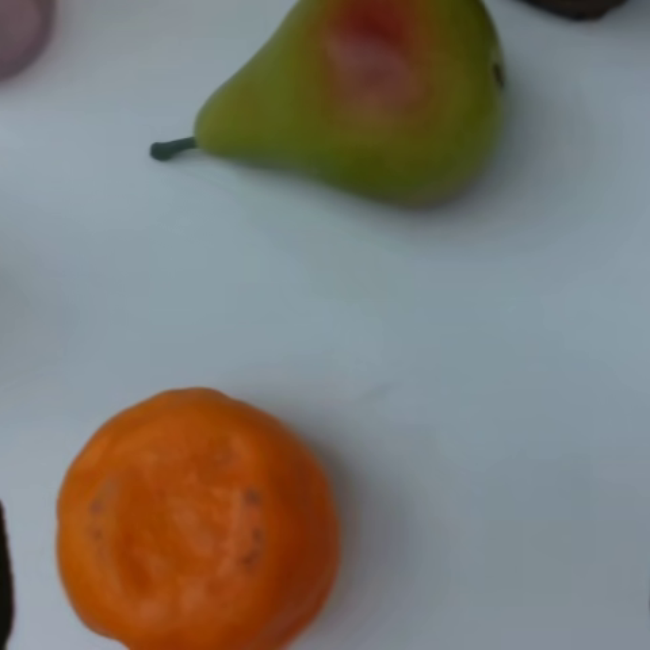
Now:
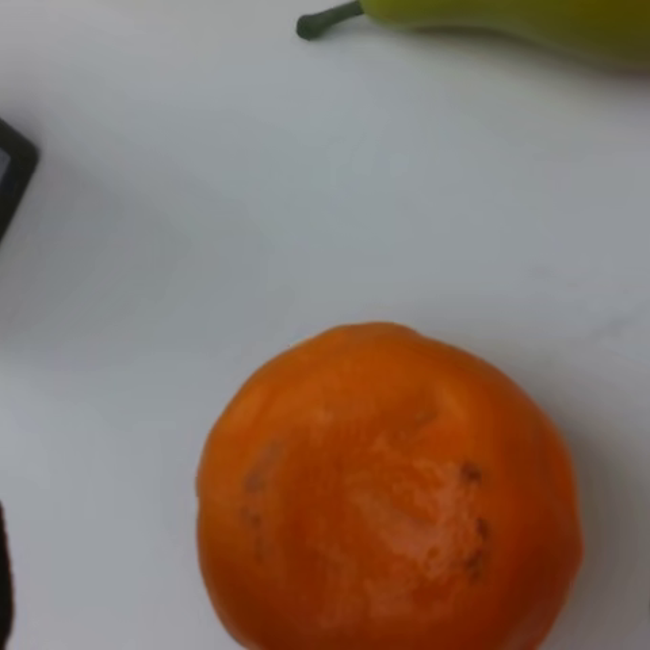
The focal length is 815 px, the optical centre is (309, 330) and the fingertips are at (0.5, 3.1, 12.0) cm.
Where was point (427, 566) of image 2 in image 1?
[218, 564]
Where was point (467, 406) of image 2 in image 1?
[252, 451]
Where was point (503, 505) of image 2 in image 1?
[271, 519]
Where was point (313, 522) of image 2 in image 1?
[141, 535]
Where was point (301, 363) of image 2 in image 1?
[136, 419]
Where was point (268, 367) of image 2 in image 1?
[112, 421]
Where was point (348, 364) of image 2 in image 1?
[170, 420]
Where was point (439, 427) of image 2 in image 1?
[232, 465]
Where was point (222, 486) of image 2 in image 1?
[75, 510]
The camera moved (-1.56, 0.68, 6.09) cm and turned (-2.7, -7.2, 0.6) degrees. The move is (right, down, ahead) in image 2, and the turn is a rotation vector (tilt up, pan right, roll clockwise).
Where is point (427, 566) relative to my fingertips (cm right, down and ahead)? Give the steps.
In image 1: (218, 564)
Lens distortion: small
Corrected for the turn = (218, 564) rotated by (2.7, 7.2, -0.6) degrees = (323, 522)
Shift in x = 323 - 427 = -104 px
Pixels from centre = 323 - 309 = 14 px
Depth = (focal length * move right - pixels from centre * move ahead) / shift = (815 * (-1.56) - 14 * 6.09) / (-104) = (-1271.4 - 85.26) / (-104) = -1356.66 / (-104) = 13.0 cm
Right of the camera = (x - centre x) * depth / focal length = (427 - 309) * 13.0 / 815 = 1.9 cm
Down from the camera = (y - centre y) * depth / focal length = (566 - 330) * 13.0 / 815 = 3.8 cm
From the fingertips = (right, down, depth) - fingertips = (1.9, 3.8, 13.0) - (0.5, 3.1, 12.0) = (1.4, 0.7, 1.0) cm
Between the fingers? maybe
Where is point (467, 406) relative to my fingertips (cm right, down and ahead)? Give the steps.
In image 1: (252, 451)
Lens distortion: small
Corrected for the turn = (252, 451) rotated by (2.7, 7.2, -0.6) degrees = (356, 412)
Shift in x = 356 - 467 = -111 px
Pixels from centre = 356 - 309 = 47 px
Depth = (focal length * move right - pixels from centre * move ahead) / shift = (815 * (-1.56) - 47 * 6.09) / (-111) = (-1271.4 - 286.23) / (-111) = -1557.63 / (-111) = 14.0 cm
Right of the camera = (x - centre x) * depth / focal length = (467 - 309) * 14.0 / 815 = 2.7 cm
Down from the camera = (y - centre y) * depth / focal length = (406 - 330) * 14.0 / 815 = 1.3 cm
From the fingertips = (right, down, depth) - fingertips = (2.7, 1.3, 14.0) - (0.5, 3.1, 12.0) = (2.2, -1.8, 2.0) cm
Between the fingers? no
